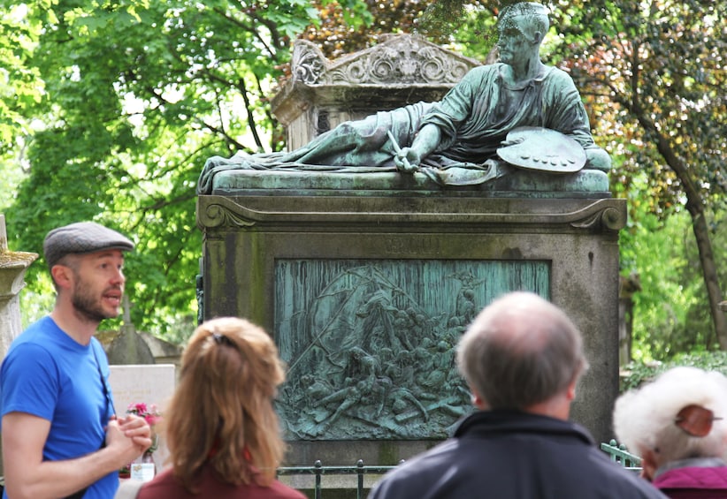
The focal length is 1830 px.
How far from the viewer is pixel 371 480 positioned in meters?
12.0

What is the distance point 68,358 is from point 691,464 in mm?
2076

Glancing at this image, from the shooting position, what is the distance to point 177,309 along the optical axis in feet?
112

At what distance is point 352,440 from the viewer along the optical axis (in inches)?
483

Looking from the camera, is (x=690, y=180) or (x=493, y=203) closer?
(x=493, y=203)

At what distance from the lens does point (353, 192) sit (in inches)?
494

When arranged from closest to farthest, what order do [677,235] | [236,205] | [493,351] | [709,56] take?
[493,351], [236,205], [709,56], [677,235]

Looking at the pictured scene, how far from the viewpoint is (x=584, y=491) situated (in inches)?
178

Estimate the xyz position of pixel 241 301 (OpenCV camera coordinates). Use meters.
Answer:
(-0.83, 0.35, 12.33)

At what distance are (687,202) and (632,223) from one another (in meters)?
2.67

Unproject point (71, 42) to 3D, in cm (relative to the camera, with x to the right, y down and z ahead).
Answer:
(-487, -345, 3048)

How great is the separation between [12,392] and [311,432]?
21.3ft

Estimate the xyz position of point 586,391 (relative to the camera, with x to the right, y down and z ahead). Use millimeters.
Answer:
(1538, 981, 12603)

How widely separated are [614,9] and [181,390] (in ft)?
76.1

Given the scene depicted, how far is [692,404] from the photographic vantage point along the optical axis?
5375 mm

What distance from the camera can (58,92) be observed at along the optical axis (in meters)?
30.8

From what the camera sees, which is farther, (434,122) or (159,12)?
(159,12)

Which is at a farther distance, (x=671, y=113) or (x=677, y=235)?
(x=677, y=235)

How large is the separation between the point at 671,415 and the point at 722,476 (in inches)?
9.0

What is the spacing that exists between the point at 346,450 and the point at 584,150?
8.95 ft

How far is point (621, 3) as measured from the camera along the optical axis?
26993mm

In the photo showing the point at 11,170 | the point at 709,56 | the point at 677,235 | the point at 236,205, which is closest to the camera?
the point at 236,205

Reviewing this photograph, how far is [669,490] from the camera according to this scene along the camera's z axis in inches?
210
